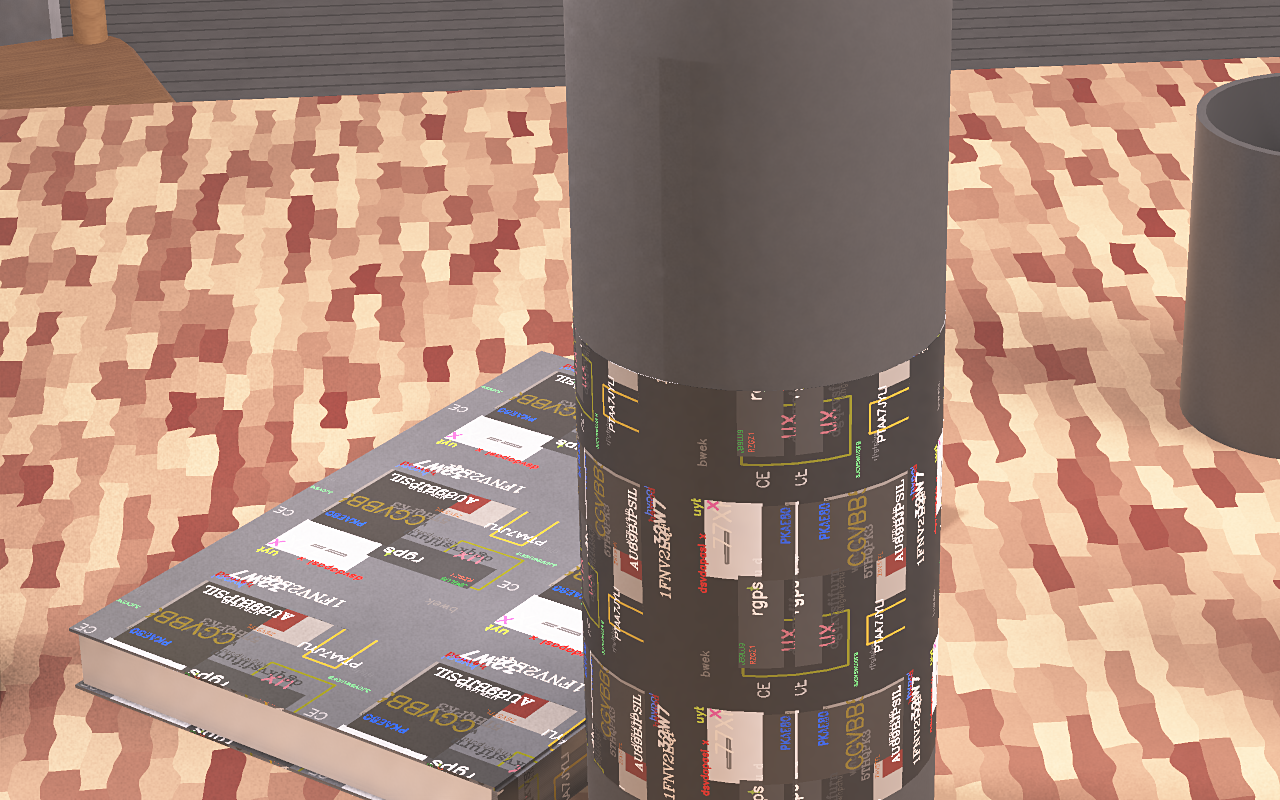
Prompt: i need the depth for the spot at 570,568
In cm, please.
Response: 93.5 cm

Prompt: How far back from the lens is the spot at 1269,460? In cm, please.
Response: 103.1 cm

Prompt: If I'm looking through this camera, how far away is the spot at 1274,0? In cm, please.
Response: 413.2 cm

